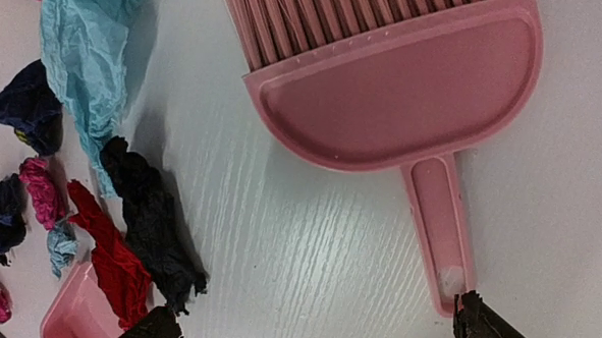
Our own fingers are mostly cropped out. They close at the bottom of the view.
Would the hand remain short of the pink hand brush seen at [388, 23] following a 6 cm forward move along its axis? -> Yep.
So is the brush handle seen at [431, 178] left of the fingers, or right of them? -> Looks like right.
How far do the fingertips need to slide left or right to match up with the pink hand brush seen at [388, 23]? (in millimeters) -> Roughly 28 mm right.
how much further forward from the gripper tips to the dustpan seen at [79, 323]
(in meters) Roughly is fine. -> Something like 0.07 m.
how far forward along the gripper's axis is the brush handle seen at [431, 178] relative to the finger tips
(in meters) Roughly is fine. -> The brush handle seen at [431, 178] is 0.06 m ahead.
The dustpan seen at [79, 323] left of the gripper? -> Yep.
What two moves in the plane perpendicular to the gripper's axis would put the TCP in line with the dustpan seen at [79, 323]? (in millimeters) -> The in-plane displacement from the gripper axis to the dustpan seen at [79, 323] amounts to 191 mm left and 131 mm down.
